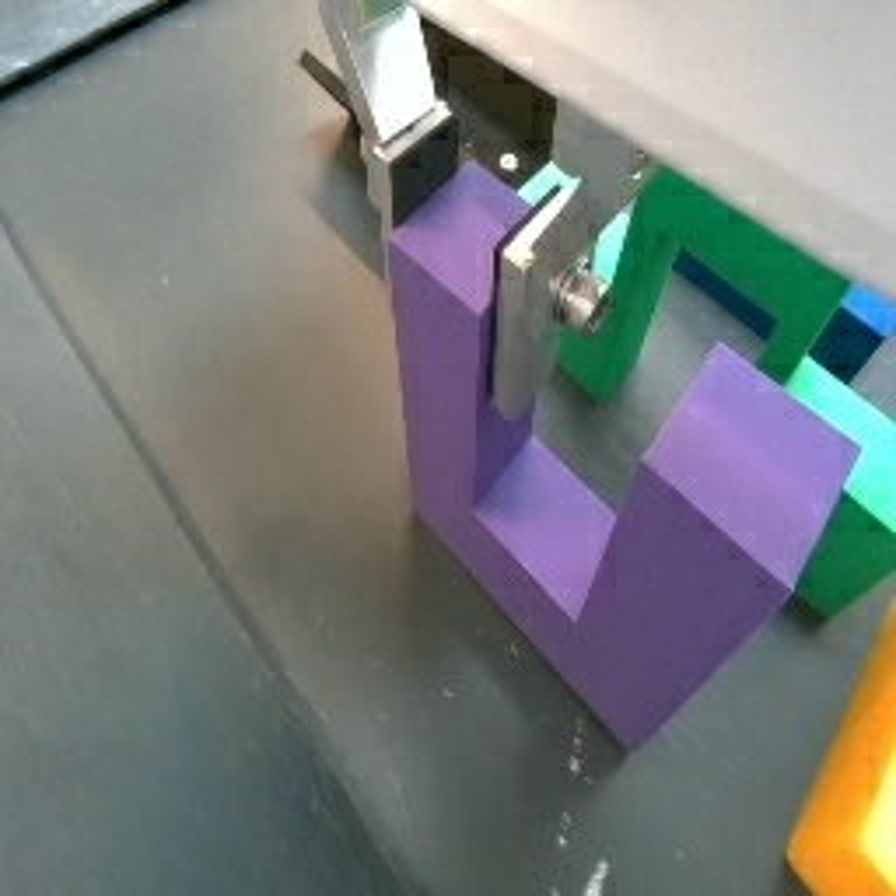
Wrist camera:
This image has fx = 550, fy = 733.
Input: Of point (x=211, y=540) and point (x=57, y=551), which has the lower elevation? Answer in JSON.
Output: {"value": "point (x=211, y=540)"}
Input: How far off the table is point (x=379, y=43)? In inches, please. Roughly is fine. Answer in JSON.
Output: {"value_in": 5}
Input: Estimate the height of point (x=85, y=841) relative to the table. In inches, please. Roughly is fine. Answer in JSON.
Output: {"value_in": 2}
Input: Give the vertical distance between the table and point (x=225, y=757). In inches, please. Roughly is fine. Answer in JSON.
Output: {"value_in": 1}
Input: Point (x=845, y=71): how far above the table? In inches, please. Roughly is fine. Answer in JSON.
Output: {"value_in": 6}
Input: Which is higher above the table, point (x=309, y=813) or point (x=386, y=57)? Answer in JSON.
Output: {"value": "point (x=386, y=57)"}
